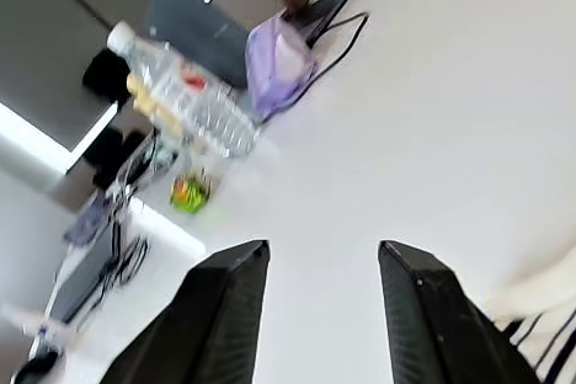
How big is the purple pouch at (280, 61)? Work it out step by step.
Physical size ≈ 11.3 cm
Endpoints: (248, 81), (307, 45)
Size in pixels = √((307 − 248)² + (81 − 45)²) = 69 px
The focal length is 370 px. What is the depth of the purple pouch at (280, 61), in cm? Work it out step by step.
Depth = focal length × physical size ÷ size in pixels = 370 × 11.3 ÷ 69 = 60.6 cm
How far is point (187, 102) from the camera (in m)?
0.509
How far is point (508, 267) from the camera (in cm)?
18.9
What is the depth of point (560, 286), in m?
0.167
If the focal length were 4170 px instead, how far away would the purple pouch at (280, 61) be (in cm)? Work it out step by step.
Depth = focal length × physical size ÷ size in pixels = 4170 × 11.3 ÷ 69 = 682.9 cm
